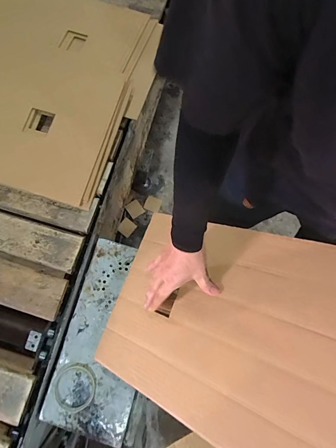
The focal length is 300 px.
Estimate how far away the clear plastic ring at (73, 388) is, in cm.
63.7
